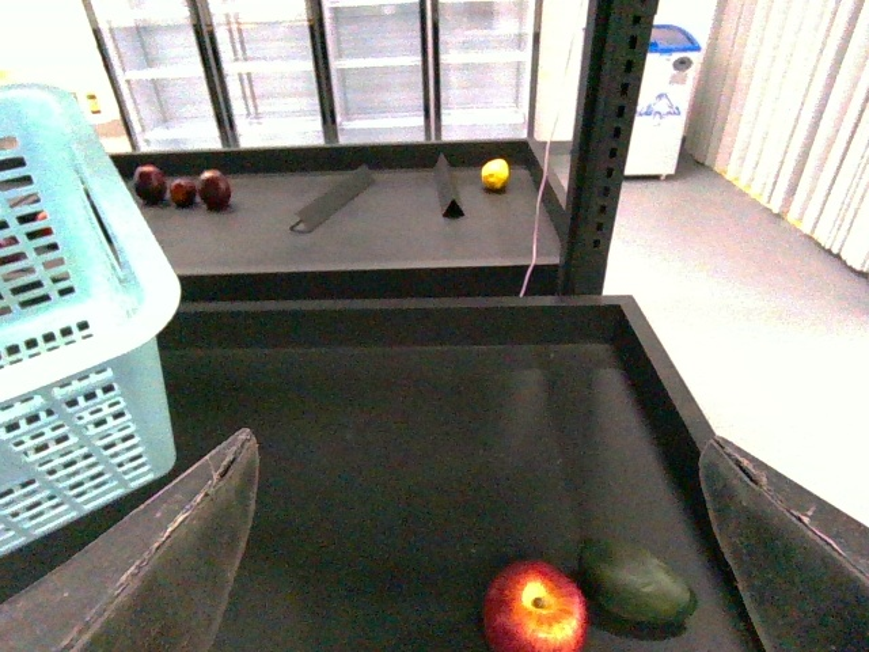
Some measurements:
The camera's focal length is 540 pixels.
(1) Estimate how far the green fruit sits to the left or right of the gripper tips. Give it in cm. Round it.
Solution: 15cm to the right or so.
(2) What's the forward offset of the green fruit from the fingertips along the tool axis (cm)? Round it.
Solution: About 21cm along the axis.
